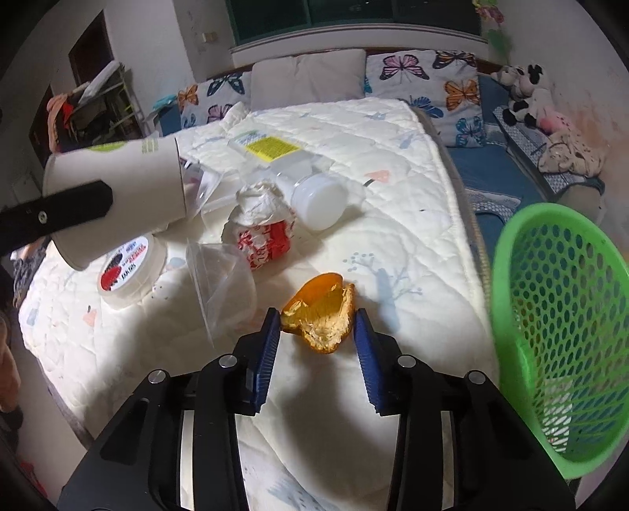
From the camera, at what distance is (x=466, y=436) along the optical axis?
1.76 inches

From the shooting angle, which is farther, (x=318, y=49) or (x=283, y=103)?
(x=318, y=49)

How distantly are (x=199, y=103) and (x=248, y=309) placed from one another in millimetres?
1392

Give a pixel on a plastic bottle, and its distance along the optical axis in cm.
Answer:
(315,197), 16.2 cm

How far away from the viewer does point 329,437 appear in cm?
9.8

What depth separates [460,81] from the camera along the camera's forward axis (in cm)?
72.7

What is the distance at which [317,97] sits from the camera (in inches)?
36.76

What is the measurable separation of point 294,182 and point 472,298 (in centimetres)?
14.6

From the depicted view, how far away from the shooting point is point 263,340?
9.1 cm

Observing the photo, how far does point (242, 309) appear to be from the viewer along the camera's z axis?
0.12 metres

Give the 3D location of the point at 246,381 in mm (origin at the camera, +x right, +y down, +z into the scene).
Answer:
(-23, 43, 71)

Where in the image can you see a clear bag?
[224,287]

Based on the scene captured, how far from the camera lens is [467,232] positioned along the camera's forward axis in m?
0.18

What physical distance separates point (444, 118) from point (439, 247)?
39.56 inches

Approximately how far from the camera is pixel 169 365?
5.28 inches

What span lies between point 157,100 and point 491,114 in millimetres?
2200

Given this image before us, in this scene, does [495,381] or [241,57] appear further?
[241,57]

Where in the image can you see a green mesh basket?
(558, 315)

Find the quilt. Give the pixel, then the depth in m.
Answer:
(393, 177), 0.232 m

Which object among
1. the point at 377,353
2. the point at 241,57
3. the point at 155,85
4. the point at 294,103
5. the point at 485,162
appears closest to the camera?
the point at 377,353

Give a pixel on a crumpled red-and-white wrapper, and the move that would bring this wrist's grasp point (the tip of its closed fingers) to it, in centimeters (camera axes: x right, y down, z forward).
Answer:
[263, 232], offset (-3.5, -5.0, 2.5)

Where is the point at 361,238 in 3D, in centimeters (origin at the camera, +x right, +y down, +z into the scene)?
(3.5, -1.2, 18.3)

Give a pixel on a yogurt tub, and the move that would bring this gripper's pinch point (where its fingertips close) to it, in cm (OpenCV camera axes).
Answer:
(130, 271), offset (-17.7, -1.9, 5.0)
